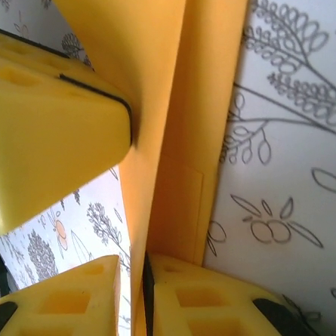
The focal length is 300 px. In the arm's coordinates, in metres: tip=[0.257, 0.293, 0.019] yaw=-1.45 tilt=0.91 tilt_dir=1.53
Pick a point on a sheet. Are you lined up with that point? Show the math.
Sheet: pixel (161, 87)
Spot straight below the gripper: (133, 266)
Offset right in the picture ≈ 0.011 m
Offset up in the picture ≈ 0.056 m
Picture right, in the arm's axes = (cos(yaw), sin(yaw)) = (cos(-1.45), sin(-1.45)) = (0.121, -0.993)
Picture up, in the arm's axes = (-sin(yaw), cos(yaw)) = (0.993, 0.121)
Move = offset right × picture right + offset up × picture up = 0.011 × (0.121, -0.993) + 0.056 × (0.993, 0.121) = (0.057, -0.004) m
New position = tip + move = (0.257, 0.293) + (0.057, -0.004) = (0.314, 0.289) m
Distance to move = √(0.057² + (-0.004)²) = 0.057 m
Lined up (within 0.02 m)? 0.057 ≥ 0.02, so no
